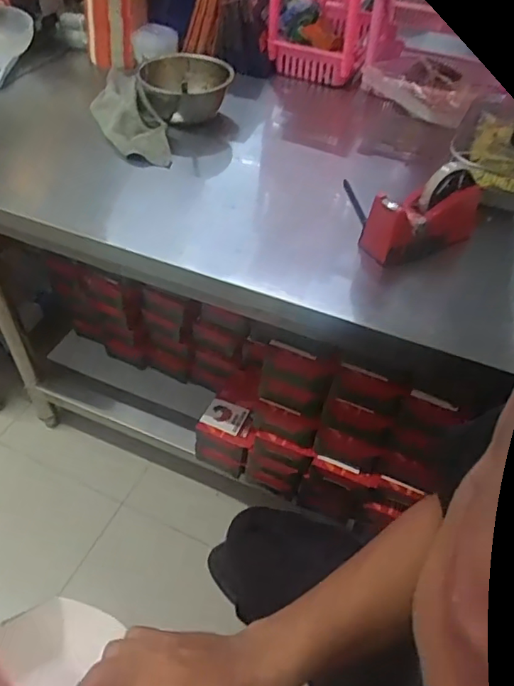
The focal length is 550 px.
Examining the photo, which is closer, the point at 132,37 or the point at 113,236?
the point at 113,236

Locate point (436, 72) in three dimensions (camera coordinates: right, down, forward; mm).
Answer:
(335, -504, 1015)

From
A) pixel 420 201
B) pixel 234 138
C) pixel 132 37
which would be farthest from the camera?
pixel 132 37

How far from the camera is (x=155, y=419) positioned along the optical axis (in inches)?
50.74

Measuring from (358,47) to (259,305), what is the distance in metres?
0.980

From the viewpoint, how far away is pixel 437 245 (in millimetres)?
768

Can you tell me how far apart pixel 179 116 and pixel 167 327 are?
465 mm

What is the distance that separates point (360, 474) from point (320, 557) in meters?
0.167

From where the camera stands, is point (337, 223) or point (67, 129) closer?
point (337, 223)

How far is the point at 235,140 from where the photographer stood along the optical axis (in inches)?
38.89

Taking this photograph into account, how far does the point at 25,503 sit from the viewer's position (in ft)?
4.484

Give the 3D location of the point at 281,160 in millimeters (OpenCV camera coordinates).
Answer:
(41, -308, 923)

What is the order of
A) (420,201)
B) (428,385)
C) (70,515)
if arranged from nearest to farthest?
(420,201) → (428,385) → (70,515)

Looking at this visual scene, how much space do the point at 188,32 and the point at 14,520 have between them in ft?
3.857

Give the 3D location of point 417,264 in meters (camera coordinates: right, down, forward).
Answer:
(0.226, -0.110, 0.768)

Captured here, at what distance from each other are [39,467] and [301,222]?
97.4 cm

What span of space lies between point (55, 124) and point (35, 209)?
30.1 cm

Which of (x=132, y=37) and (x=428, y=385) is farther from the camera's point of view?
(x=132, y=37)

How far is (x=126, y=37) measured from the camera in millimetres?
1102

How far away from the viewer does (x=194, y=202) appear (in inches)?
33.32

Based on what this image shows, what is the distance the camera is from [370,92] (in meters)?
1.093

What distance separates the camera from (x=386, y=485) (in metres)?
0.970

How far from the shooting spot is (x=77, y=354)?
138.7 cm
